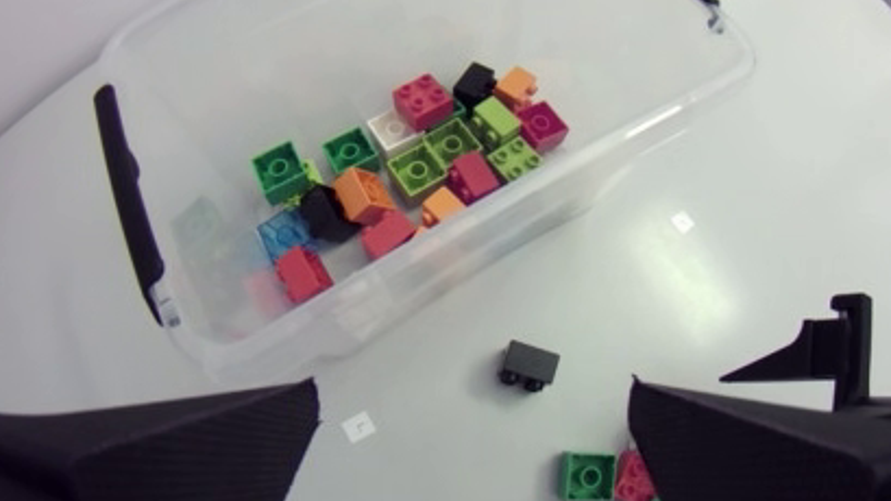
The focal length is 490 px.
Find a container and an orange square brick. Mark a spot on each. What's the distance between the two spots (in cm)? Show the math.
Container: at (266, 62), depth ≈ 25.0 cm
Orange square brick: at (364, 197), depth ≈ 30.8 cm
Offset in the image plane ≈ 8.8 cm
Depth offset = 30.8 − 25.0 = 5.8 cm
Total distance = √(offset in the image plane² + depth offset²) = √(8.8² + 5.8²) = 10.5 cm
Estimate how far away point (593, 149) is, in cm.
17.1
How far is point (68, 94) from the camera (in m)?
0.372
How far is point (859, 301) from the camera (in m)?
0.198
